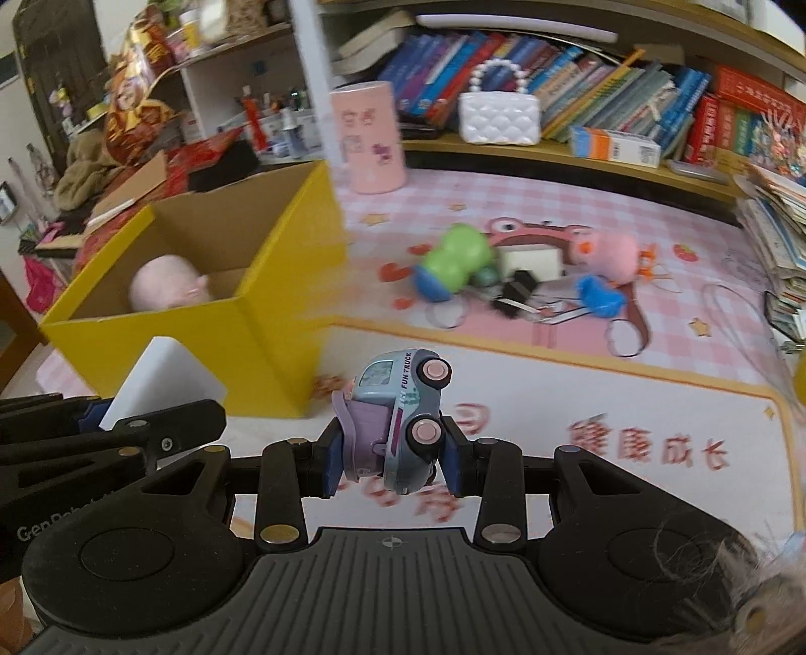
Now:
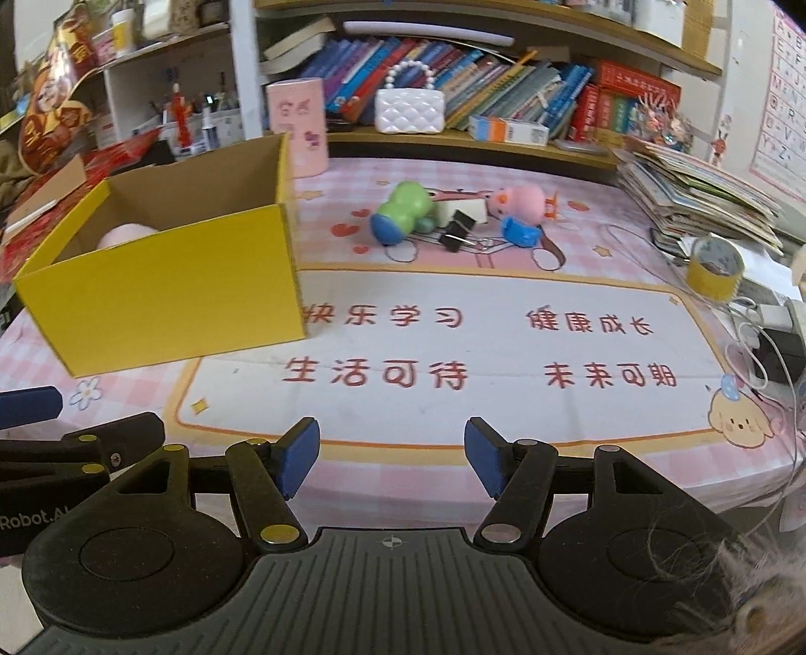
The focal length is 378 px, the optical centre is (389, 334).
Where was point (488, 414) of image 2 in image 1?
hidden
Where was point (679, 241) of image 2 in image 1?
[795, 314]
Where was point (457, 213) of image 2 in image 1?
[517, 271]
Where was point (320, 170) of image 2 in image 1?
[394, 186]
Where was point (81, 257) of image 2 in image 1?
[82, 321]
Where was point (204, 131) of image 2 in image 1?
[285, 132]
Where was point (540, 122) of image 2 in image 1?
[652, 137]
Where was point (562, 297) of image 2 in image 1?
[627, 401]
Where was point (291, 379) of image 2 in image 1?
hidden
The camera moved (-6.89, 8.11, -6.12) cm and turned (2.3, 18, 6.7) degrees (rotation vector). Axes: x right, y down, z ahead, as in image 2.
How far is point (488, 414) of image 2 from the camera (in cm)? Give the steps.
In image 1: hidden, so can't triangulate
Depth ≈ 24.9 cm
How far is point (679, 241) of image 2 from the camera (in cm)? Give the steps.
In image 1: (795, 314)
Lens distortion: too large to triangulate
Depth ≈ 43.5 cm
